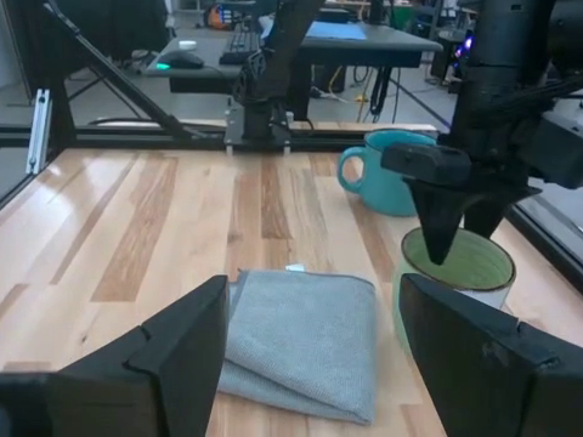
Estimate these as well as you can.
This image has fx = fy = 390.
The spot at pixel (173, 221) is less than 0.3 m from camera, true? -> no
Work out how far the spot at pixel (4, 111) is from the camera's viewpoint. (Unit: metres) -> 3.194
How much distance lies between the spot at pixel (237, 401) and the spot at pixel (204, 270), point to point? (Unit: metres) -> 0.172
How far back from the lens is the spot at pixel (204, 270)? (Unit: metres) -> 0.452
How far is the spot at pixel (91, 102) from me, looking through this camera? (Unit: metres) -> 3.222
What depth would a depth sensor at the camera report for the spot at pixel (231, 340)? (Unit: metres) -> 0.315
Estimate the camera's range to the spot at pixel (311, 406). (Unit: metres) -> 0.305
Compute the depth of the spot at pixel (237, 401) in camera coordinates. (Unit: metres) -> 0.315
